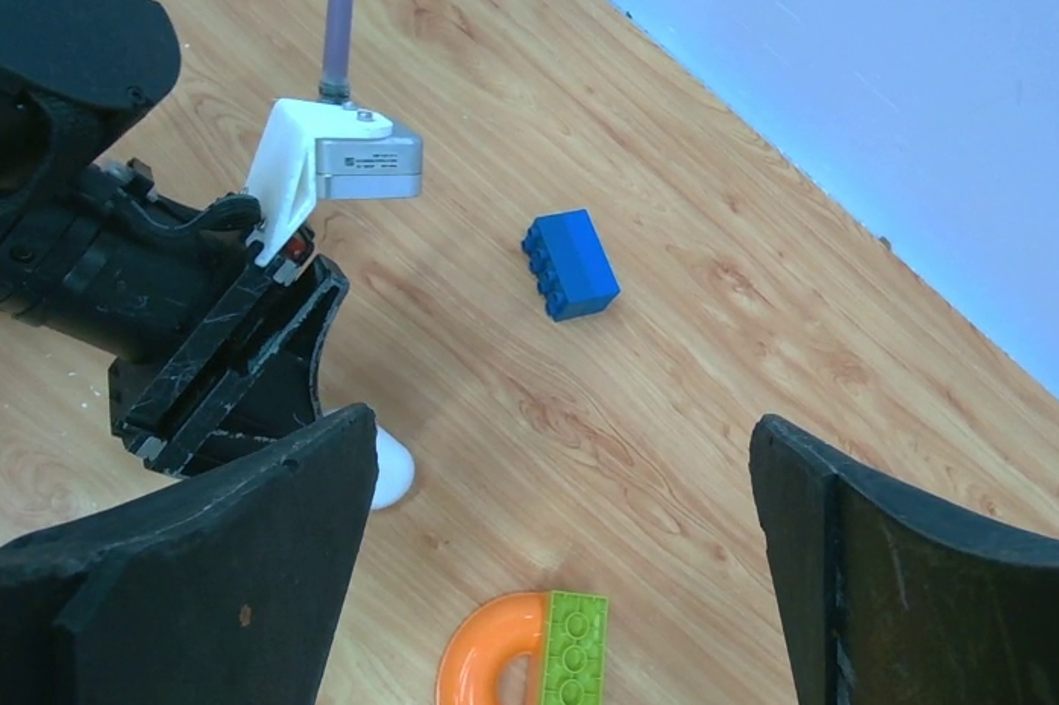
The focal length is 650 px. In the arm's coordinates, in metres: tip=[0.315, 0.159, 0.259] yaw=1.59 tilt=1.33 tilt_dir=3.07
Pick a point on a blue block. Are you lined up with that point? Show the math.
Blue block: at (578, 288)
Spot straight below the gripper: (421, 551)
Error right in the image ≈ 0.077 m
Error up in the image ≈ 0.162 m
Image right, in the arm's axes = (cos(yaw), sin(yaw)) = (cos(1.59), sin(1.59)) = (-0.019, 1.000)
Image up, in the arm's axes = (-sin(yaw), cos(yaw)) = (-1.000, -0.019)
Move = error right × image right + error up × image up = 0.077 × (-0.019, 1.000) + 0.162 × (-1.000, -0.019) = (-0.163, 0.074) m
New position = tip + move = (0.315, 0.159) + (-0.163, 0.074) = (0.152, 0.233) m
Distance to move = √((-0.163)² + 0.074²) = 0.179 m
Lined up (within 0.02 m)? 0.179 ≥ 0.02, so no
